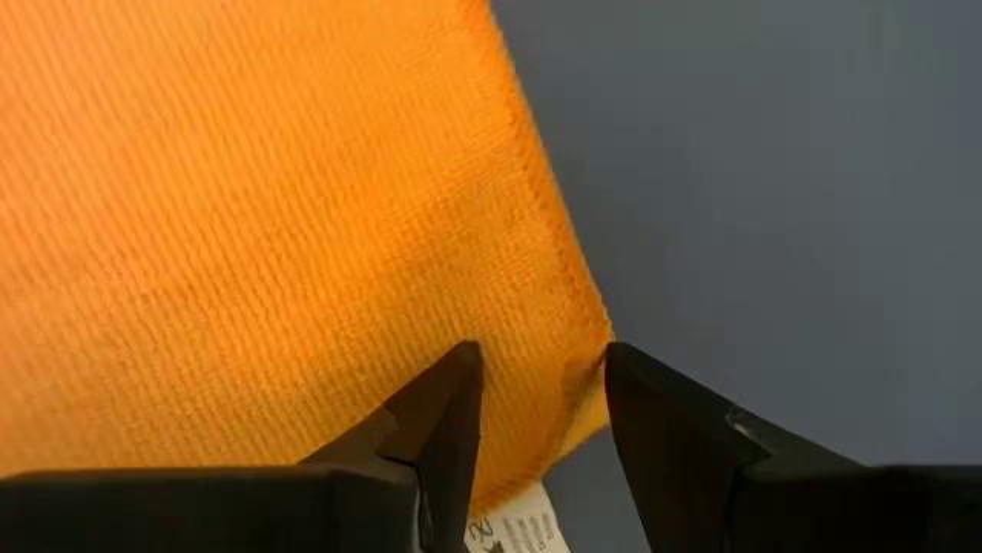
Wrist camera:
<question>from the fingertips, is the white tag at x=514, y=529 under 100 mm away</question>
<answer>Yep.</answer>
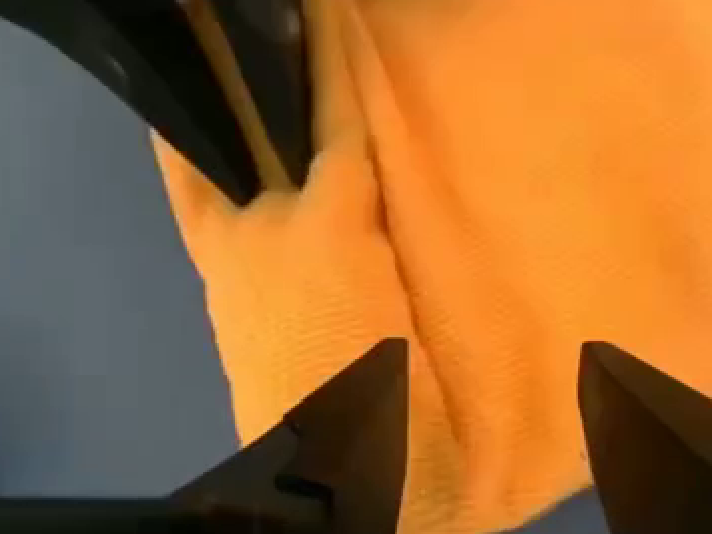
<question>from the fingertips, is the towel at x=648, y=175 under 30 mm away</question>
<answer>Nope.</answer>
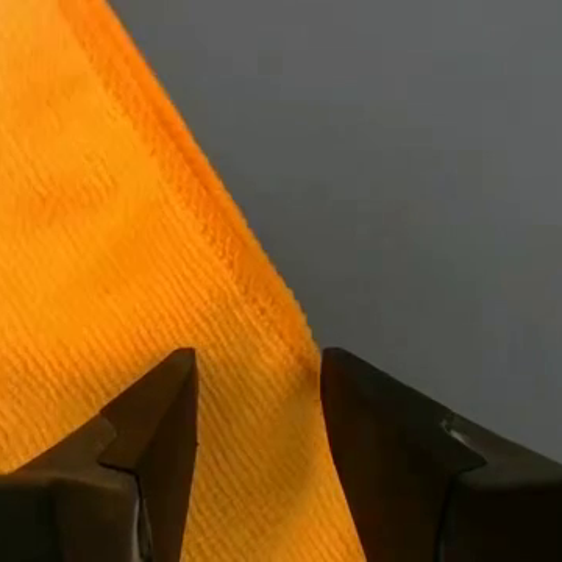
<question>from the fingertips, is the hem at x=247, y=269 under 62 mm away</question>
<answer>Yep.</answer>
